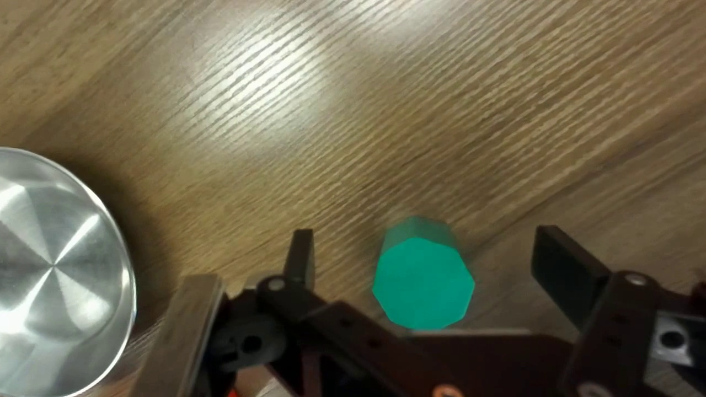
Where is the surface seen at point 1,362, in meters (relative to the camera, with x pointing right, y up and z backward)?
(-0.204, -0.093, -0.233)

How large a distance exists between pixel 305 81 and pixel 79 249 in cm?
15.8

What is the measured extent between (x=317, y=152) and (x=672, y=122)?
0.159 metres

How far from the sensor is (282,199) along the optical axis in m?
0.208

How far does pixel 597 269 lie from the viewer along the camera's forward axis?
0.127 meters

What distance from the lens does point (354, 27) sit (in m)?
0.188

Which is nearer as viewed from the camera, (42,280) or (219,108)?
(219,108)

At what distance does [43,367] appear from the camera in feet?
0.754

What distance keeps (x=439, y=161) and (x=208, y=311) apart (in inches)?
5.10

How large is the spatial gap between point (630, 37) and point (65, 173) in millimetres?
264

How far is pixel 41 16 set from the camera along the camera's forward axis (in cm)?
20.9

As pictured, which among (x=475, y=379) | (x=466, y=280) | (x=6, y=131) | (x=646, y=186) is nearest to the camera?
(x=475, y=379)

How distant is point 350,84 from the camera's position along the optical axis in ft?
0.634

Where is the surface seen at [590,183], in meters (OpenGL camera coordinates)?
(0.108, 0.008, -0.186)

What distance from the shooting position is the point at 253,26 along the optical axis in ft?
0.640

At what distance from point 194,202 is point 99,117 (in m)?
0.068

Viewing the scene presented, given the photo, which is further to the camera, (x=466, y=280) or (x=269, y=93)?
(x=269, y=93)

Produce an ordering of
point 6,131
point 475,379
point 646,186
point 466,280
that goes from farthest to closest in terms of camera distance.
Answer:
point 6,131 > point 646,186 > point 466,280 > point 475,379

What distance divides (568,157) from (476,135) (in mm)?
42

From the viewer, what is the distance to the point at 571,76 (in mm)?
179

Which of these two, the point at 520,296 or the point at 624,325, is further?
the point at 520,296

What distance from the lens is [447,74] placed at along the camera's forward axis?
0.612 ft

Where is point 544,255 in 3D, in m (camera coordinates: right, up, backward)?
(0.072, -0.021, -0.155)
